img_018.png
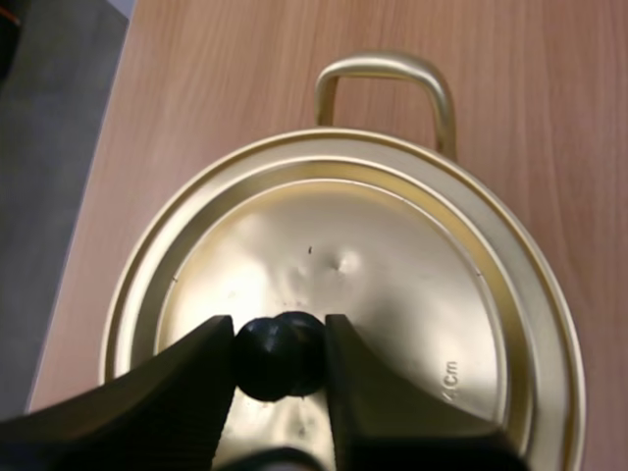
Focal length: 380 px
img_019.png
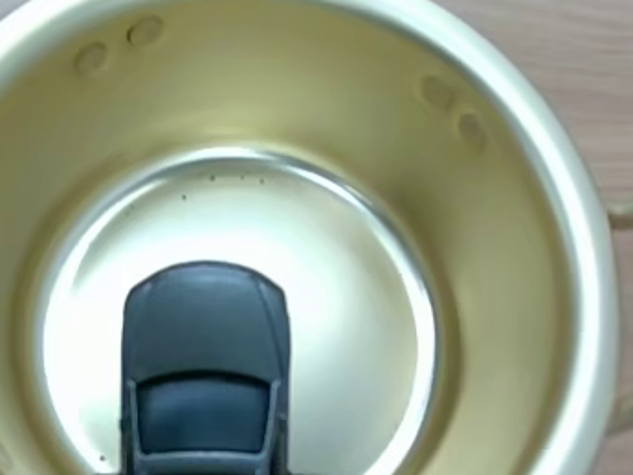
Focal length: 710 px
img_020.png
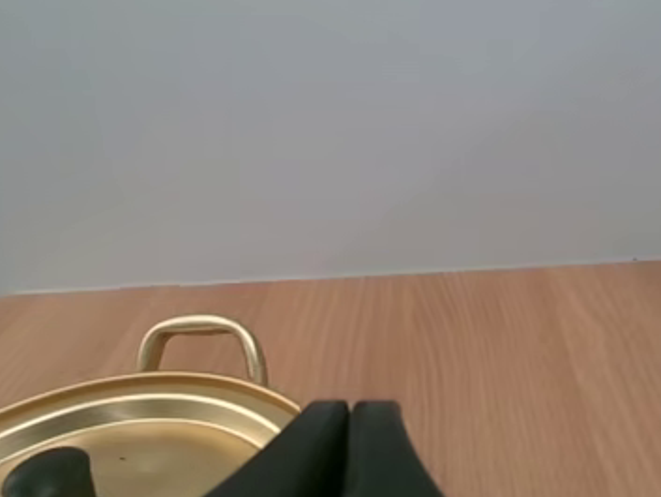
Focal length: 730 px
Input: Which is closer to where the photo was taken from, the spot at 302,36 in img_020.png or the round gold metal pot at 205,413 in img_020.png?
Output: The round gold metal pot at 205,413 in img_020.png is closer.
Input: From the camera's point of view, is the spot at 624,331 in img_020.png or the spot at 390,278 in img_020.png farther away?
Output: The spot at 390,278 in img_020.png is further away.
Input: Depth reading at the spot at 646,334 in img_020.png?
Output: Its depth is about 0.400m.
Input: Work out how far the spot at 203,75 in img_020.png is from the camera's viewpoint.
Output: Maybe 0.465m.
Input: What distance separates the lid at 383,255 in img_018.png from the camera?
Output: Maybe 0.131m.
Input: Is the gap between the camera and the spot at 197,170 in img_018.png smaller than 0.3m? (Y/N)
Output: Y
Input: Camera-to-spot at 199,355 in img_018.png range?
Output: It's roughly 0.093m from the lens.
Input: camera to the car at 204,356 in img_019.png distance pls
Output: The depth is 0.105m.
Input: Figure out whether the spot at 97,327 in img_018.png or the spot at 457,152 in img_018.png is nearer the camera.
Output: The spot at 457,152 in img_018.png is nearer.
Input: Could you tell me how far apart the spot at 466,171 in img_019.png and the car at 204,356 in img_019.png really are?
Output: The distance is about 0.115m.
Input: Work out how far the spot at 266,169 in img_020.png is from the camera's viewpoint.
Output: It's about 0.487m away.
